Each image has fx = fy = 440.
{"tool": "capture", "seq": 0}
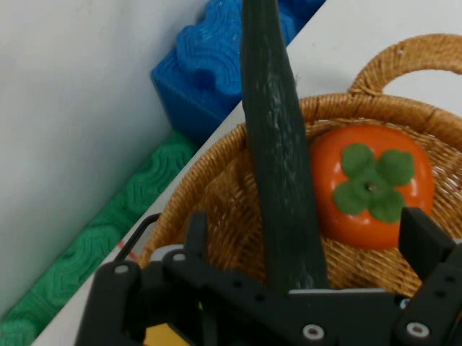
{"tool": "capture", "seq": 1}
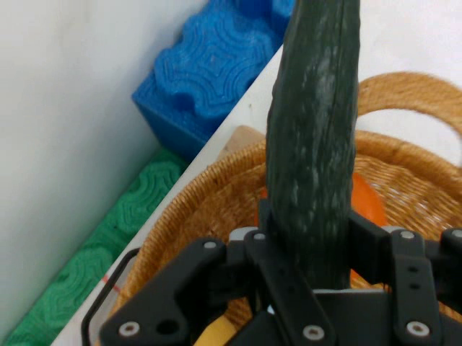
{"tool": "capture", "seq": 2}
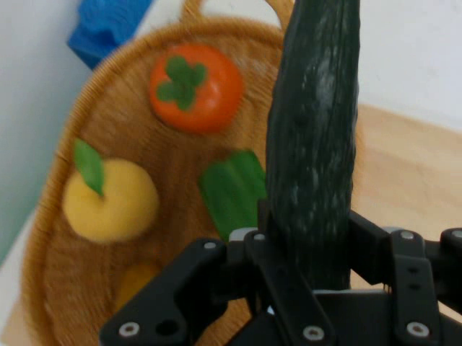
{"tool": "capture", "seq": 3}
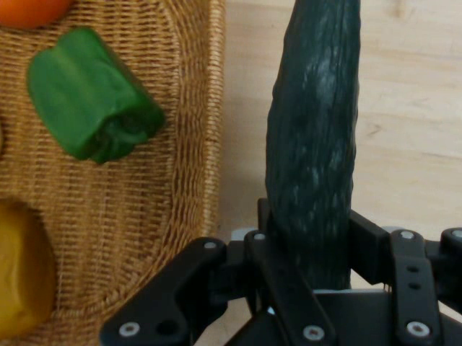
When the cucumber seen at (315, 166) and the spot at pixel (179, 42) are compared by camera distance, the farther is the spot at pixel (179, 42).
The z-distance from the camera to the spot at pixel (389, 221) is 30.3 centimetres.
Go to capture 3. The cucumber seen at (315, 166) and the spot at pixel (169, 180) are 18.8 centimetres apart.
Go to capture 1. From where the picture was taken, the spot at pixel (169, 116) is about 51.8 centimetres away.
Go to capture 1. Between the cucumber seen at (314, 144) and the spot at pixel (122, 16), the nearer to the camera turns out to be the cucumber seen at (314, 144).
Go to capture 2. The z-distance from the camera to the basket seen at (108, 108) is 43.3 centimetres.
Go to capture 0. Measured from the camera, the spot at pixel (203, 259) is 13.6 centimetres away.
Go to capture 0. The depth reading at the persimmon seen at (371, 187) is 27.5 centimetres.
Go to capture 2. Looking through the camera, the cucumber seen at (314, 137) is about 14.6 centimetres away.
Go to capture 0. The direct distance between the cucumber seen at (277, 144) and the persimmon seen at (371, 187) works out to 7.0 centimetres.
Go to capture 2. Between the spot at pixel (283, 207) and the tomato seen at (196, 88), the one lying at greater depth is the tomato seen at (196, 88).
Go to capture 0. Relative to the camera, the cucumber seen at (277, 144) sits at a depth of 25.3 centimetres.
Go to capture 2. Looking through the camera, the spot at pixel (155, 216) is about 42.6 centimetres away.
